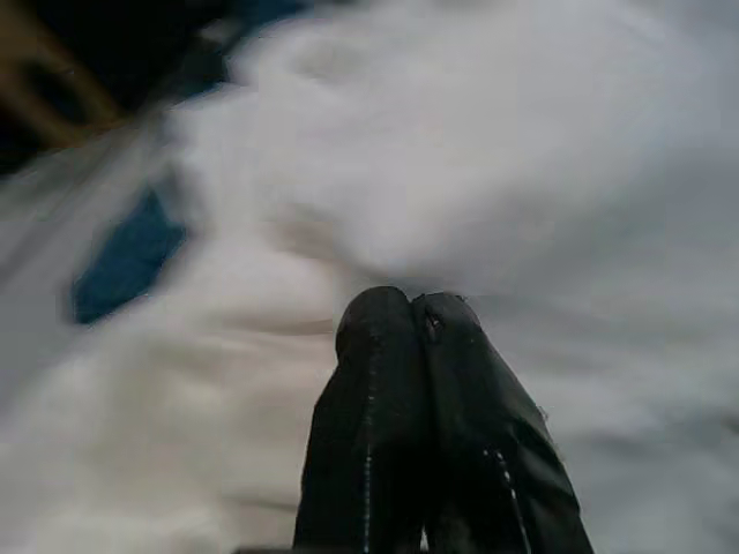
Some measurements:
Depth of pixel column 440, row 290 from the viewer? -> Around 9.5 centimeters.
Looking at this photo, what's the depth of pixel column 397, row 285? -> Around 9.6 centimeters.
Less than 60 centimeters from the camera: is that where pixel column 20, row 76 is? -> No.
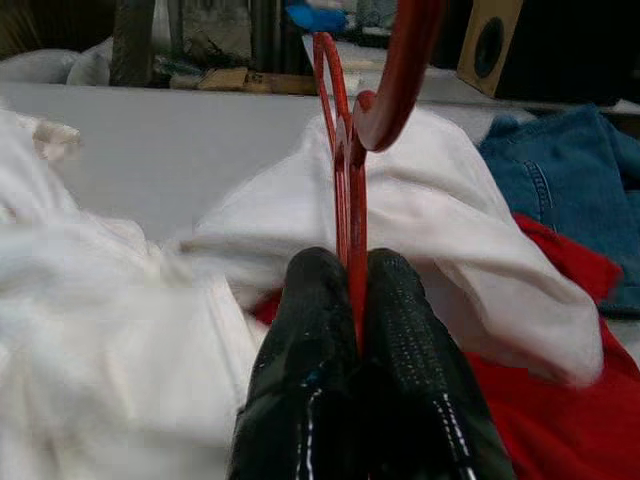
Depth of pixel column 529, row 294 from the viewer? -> Around 17.5 centimeters.
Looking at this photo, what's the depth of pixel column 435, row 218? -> Around 18.1 centimeters.
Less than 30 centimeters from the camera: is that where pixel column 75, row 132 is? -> No.
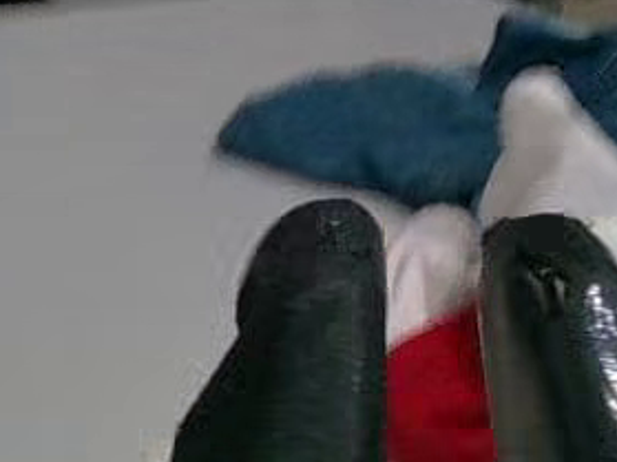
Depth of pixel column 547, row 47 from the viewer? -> Around 59.1 centimeters.
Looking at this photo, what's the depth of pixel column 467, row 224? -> Around 37.2 centimeters.
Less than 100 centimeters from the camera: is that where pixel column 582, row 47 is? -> Yes.
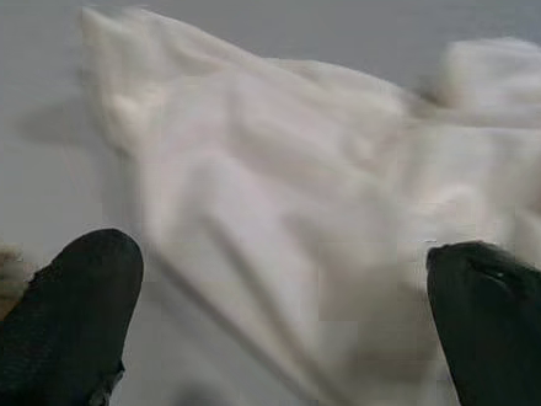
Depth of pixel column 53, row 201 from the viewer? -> Around 17.8 centimeters.
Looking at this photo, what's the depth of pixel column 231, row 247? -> Around 15.0 centimeters.
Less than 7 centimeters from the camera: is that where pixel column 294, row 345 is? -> No.
